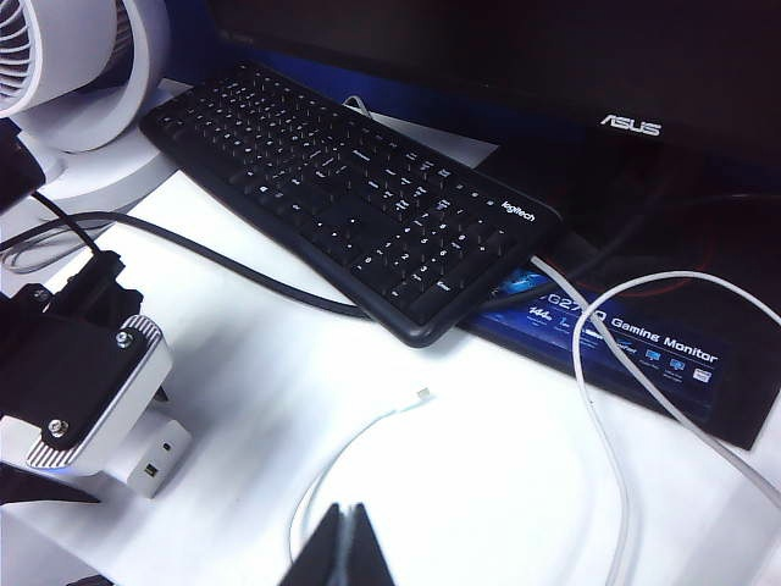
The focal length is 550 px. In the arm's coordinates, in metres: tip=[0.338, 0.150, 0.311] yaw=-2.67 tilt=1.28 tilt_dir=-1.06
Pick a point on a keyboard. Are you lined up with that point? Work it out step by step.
Keyboard: at (355, 197)
Where the gripper would land if lowered straight down: below the picture
Gap right in the picture ≈ -0.056 m
Gap up in the picture ≈ 0.320 m
Picture right, in the arm's axes = (cos(yaw), sin(yaw)) = (cos(-2.67), sin(-2.67)) = (-0.891, -0.454)
Picture up, in the arm's axes = (-sin(yaw), cos(yaw)) = (0.454, -0.891)
Move = gap right * picture right + gap up * picture up = -0.056 * (-0.891, -0.454) + 0.320 * (0.454, -0.891) = (0.195, -0.260) m
New position = tip + move = (0.338, 0.150) + (0.195, -0.260) = (0.533, -0.110) m
Distance to move = sqrt(0.195^2 + (-0.260)^2) = 0.325 m
Lined up (within 0.02 m)? 0.325 >= 0.02, so no
